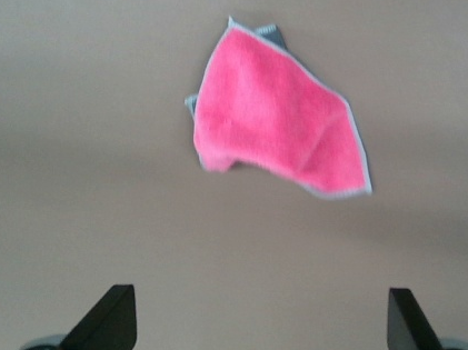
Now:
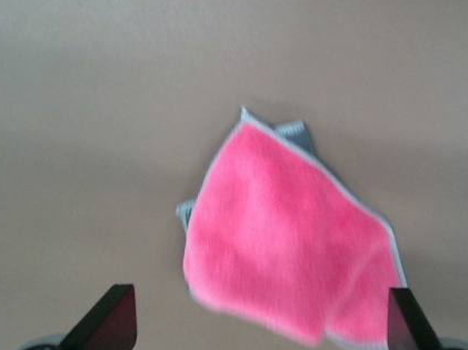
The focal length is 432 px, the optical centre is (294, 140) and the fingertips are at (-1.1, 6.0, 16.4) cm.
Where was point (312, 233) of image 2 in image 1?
[287, 102]
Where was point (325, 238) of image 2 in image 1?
[296, 105]
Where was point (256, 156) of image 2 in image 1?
[242, 51]
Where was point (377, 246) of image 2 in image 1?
[337, 114]
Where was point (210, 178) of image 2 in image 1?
[208, 71]
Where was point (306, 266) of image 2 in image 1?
[283, 123]
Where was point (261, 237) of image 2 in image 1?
[249, 107]
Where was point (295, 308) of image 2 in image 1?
[276, 149]
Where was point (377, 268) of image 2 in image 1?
[338, 130]
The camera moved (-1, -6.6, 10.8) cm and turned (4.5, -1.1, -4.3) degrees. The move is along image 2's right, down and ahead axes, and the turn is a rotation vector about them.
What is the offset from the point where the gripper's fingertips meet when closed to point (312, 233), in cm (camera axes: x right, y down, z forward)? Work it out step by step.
Match in image 1: (287, 102)
Lens distortion: small
With the camera's turn undone = (287, 102) rotated by (-4.5, 1.1, 4.3) degrees = (297, 136)
Parallax in y = 136 - 233 = -97 px
Pixels from centre = 136 - 140 = -4 px
Depth = (focal length × move down - pixels from centre × move ahead) / parallax = (432 × (-6.6) - (-4) × 10.8) / (-97) = (-2851.2 - (-43.2)) / (-97) = -2808 / (-97) = 28.9 cm
Right of the camera = (x - centre x) × depth / focal length = (312 - 294) × 28.9 / 432 = 1.2 cm
Down from the camera = (y - centre y) × depth / focal length = (233 - 140) × 28.9 / 432 = 6.2 cm
Offset = (right, down, depth) - fingertips = (1.2, 6.2, 28.9) - (-1.1, 6.0, 16.4) = (2.3, 0.2, 12.5) cm
Between the fingers? no
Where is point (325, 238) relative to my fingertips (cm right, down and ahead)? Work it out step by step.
Match in image 1: (296, 105)
Lens distortion: small
With the camera's turn undone = (296, 105) rotated by (-4.5, 1.1, 4.3) degrees = (306, 140)
Parallax in y = 140 - 238 = -98 px
Pixels from centre = 140 - 140 = 0 px
Depth = (focal length × move down - pixels from centre × move ahead) / parallax = (432 × (-6.6) - 0 × 10.8) / (-98) = (-2851.2 - 0) / (-98) = -2851.2 / (-98) = 29.1 cm
Right of the camera = (x - centre x) × depth / focal length = (325 - 294) × 29.1 / 432 = 2.1 cm
Down from the camera = (y - centre y) × depth / focal length = (238 - 140) × 29.1 / 432 = 6.6 cm
Offset = (right, down, depth) - fingertips = (2.1, 6.6, 29.1) - (-1.1, 6.0, 16.4) = (3.2, 0.6, 12.7) cm
Between the fingers? no
